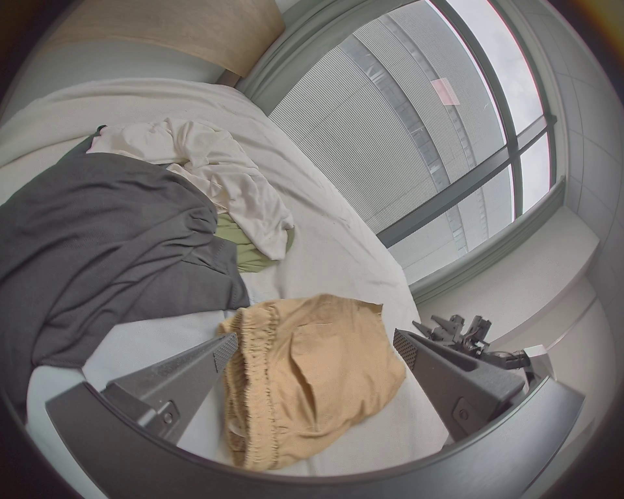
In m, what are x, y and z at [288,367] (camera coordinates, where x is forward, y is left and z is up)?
(0.155, 0.024, -0.124)

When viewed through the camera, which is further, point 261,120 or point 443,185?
point 443,185

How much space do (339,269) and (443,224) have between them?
150.3cm

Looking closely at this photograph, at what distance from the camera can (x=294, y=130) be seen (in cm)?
96.2

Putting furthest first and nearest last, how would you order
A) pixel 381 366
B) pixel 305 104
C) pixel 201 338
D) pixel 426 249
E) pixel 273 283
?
pixel 426 249
pixel 305 104
pixel 381 366
pixel 273 283
pixel 201 338

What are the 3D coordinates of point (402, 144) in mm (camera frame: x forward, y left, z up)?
(994, -649, 756)

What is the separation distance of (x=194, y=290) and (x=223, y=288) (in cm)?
3.3

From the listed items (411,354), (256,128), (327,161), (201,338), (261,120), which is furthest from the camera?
(327,161)

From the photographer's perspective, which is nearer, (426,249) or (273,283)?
(273,283)

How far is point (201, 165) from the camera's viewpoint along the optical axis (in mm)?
190

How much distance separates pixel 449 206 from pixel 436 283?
0.870 m

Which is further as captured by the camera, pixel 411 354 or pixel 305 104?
pixel 305 104

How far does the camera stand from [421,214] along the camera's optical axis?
4.165ft

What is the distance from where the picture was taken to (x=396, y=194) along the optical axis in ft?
4.115

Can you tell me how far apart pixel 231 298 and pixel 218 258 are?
51 millimetres

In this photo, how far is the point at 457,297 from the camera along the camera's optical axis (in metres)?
1.524

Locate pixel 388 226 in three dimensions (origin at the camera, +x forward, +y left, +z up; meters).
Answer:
(1.454, -0.703, 0.216)

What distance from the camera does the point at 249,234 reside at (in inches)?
9.53

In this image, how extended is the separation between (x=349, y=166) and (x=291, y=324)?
3.975 ft

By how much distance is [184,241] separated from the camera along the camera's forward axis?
0.141 m

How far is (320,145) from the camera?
1.030 meters

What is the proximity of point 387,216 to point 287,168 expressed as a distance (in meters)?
1.127

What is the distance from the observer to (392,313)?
0.617m
